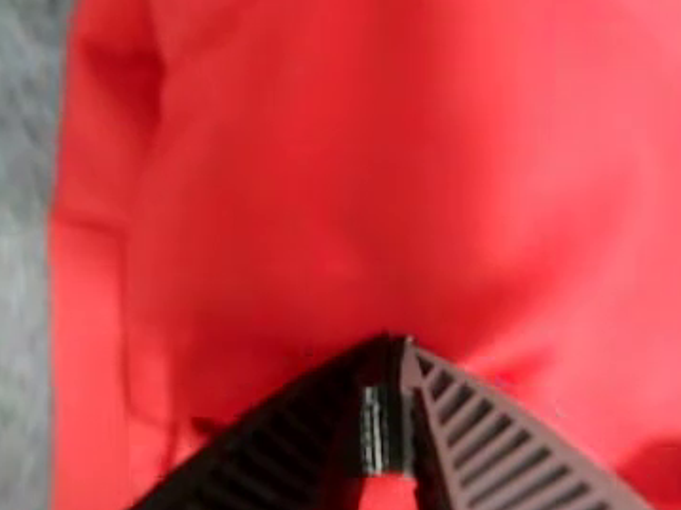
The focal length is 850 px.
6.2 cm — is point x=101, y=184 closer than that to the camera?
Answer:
no
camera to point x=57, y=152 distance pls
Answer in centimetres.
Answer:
12.5 cm
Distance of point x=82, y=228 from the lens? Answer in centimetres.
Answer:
13.0 cm
